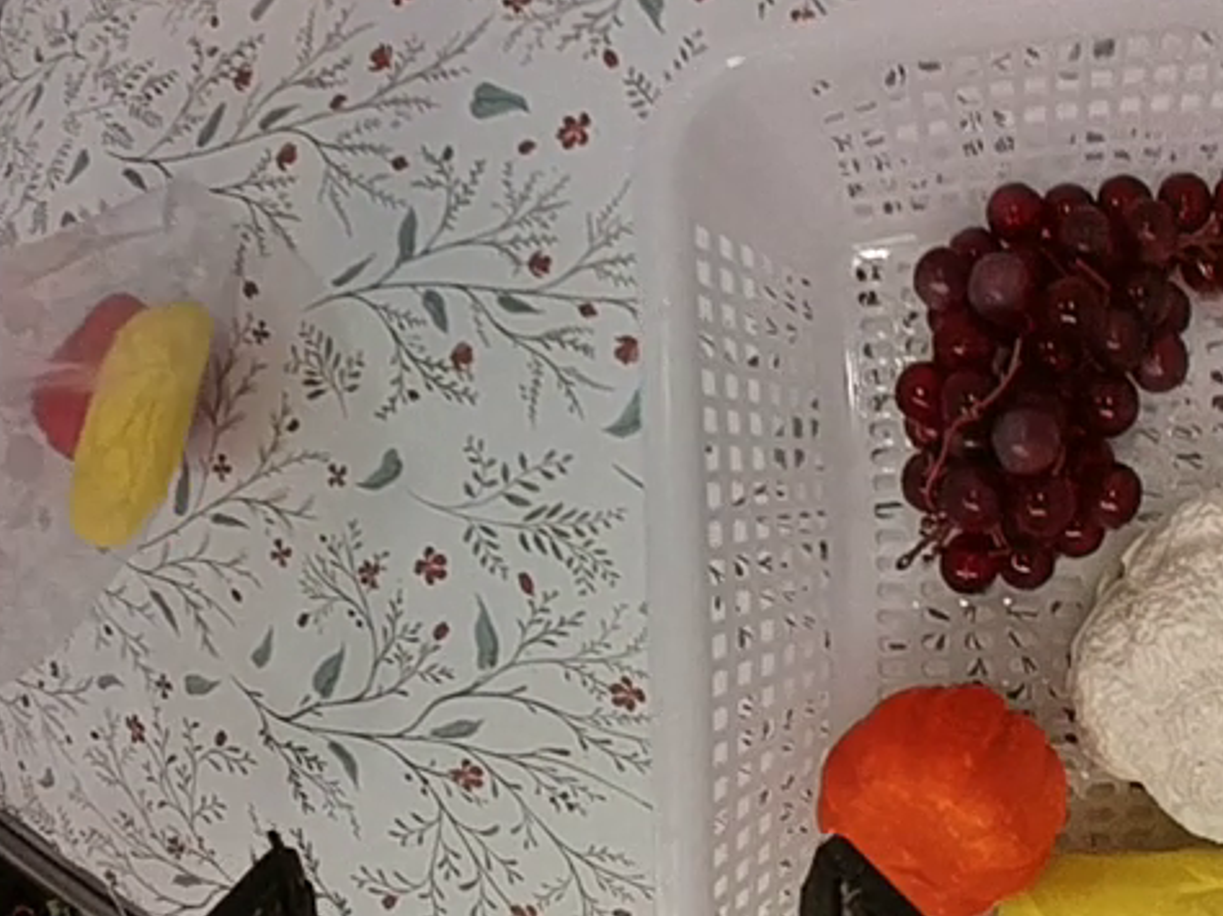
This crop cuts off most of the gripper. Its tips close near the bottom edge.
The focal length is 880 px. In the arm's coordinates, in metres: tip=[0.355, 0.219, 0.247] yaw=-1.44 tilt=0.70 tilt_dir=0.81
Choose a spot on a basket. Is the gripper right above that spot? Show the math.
Basket: pixel (829, 150)
Spot straight below the gripper: (853, 625)
Gap right in the picture ≈ 0.010 m, ignoring height (the point only appears left of the landing spot because of the viewpoint)
Gap up in the picture ≈ 0.152 m
Picture right, in the arm's axes = (cos(yaw), sin(yaw)) = (cos(-1.44), sin(-1.44)) = (0.130, -0.991)
Picture up, in the arm's axes = (-sin(yaw), cos(yaw)) = (0.991, 0.130)
Move = gap right × picture right + gap up × picture up = 0.010 × (0.130, -0.991) + 0.152 × (0.991, 0.130) = (0.152, 0.010) m
New position = tip + move = (0.355, 0.219) + (0.152, 0.010) = (0.507, 0.229) m
Length of the move = √(0.152² + 0.010²) = 0.152 m
Lined up (within 0.02 m)? 0.152 ≥ 0.02, so no
